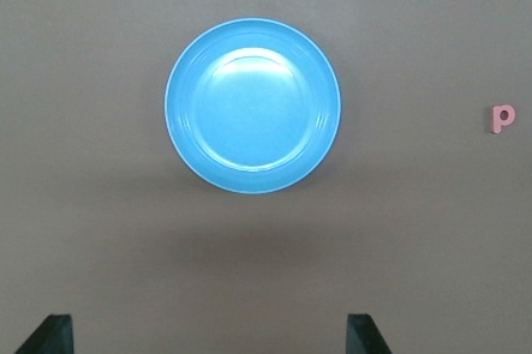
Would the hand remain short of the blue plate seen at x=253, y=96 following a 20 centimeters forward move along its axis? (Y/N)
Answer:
Y
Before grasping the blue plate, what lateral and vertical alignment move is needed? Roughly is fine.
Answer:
3 centimeters to the right, 9 centimeters up
